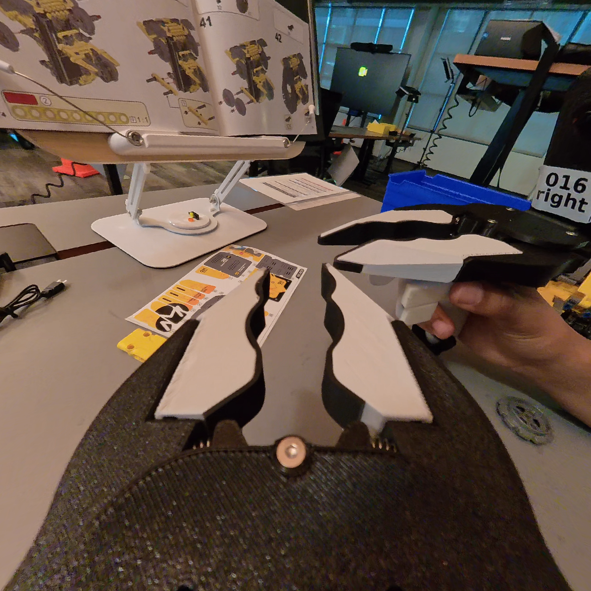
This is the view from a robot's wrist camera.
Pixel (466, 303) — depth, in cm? 15.1
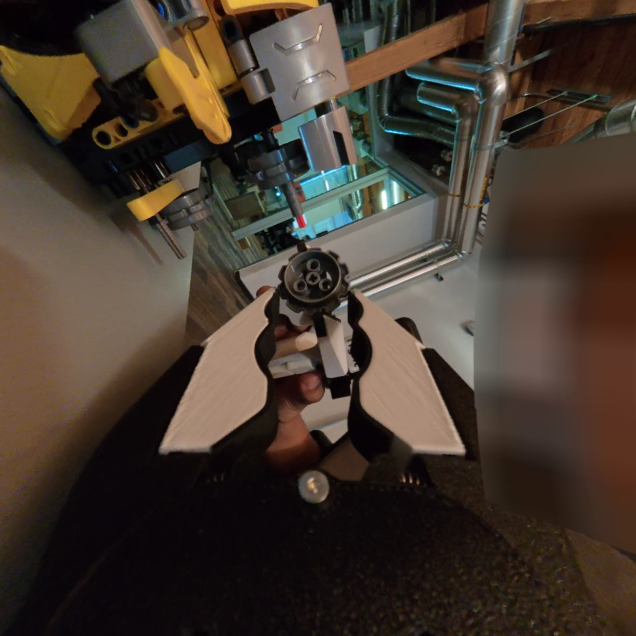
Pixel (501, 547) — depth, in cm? 4.5
